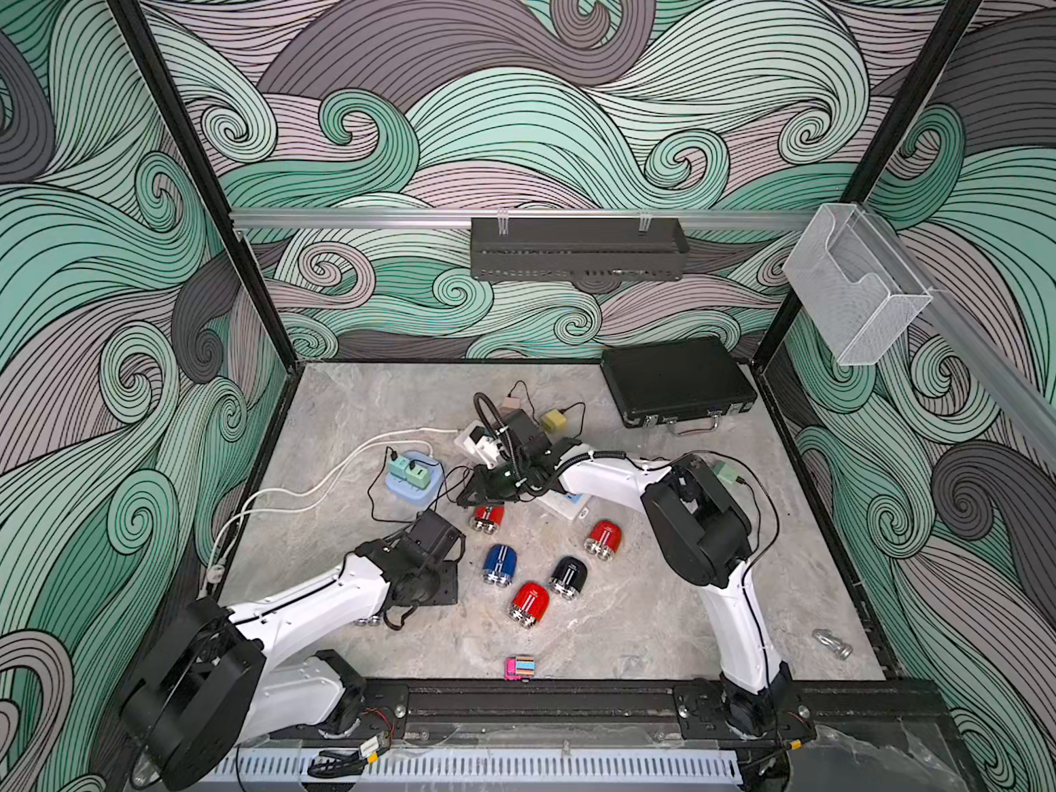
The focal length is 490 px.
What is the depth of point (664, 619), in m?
0.843
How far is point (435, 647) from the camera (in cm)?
81.3
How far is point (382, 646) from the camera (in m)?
0.819
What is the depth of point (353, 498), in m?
0.991
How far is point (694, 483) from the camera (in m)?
0.600
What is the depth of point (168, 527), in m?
0.834
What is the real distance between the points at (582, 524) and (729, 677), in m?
0.359
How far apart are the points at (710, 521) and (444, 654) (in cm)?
49.5
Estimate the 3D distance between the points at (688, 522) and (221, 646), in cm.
48.7
